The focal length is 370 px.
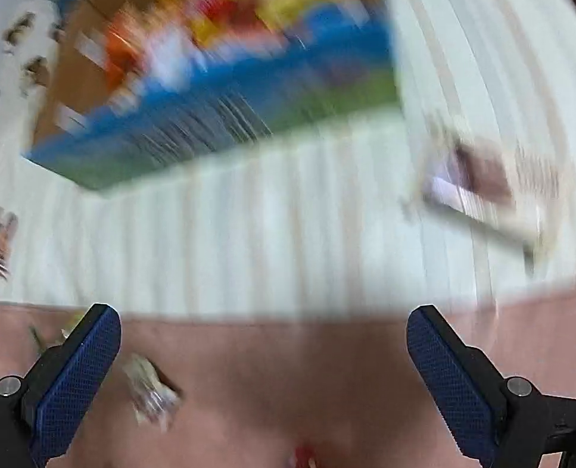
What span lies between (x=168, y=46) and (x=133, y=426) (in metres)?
0.438

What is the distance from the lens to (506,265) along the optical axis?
0.831 feet

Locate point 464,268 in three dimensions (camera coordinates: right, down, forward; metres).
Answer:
(0.138, 0.029, 0.264)

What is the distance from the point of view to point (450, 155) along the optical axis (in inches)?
11.06

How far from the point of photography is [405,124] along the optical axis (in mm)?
296

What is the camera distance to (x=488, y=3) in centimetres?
29.6

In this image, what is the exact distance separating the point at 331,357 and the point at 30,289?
17.24 inches

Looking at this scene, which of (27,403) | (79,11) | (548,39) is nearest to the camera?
(27,403)

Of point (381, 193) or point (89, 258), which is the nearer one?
point (381, 193)

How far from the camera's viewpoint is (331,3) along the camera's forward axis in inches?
12.56

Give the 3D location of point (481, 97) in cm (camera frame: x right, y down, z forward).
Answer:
(17.8, -11.8, 28.4)

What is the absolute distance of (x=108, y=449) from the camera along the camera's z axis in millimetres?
355

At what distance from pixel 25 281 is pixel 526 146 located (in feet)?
2.128

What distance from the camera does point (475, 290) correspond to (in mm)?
259

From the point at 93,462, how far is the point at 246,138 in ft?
1.428

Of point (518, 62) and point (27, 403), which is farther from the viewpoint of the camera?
point (518, 62)

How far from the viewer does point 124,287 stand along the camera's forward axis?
0.373 m

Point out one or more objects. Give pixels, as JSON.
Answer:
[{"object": "beige packet", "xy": [486, 181]}]
